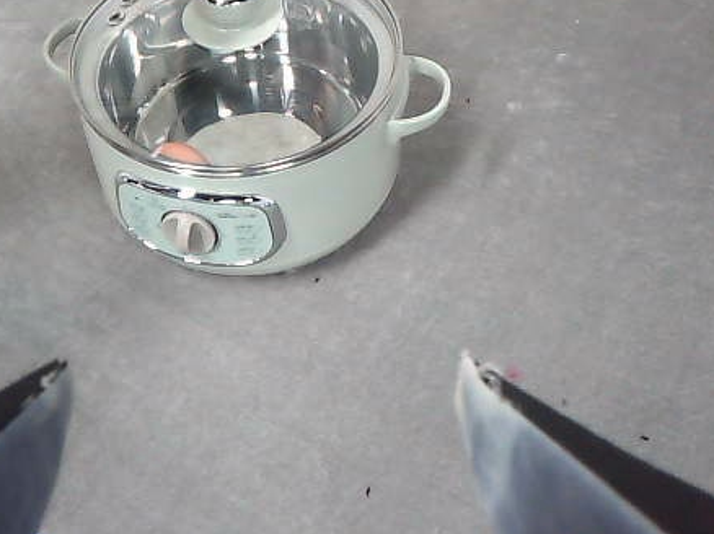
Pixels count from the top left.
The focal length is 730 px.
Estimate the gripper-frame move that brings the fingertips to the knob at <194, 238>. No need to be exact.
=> 6 centimetres to the left, 11 centimetres down, 35 centimetres forward
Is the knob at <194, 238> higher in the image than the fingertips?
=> yes
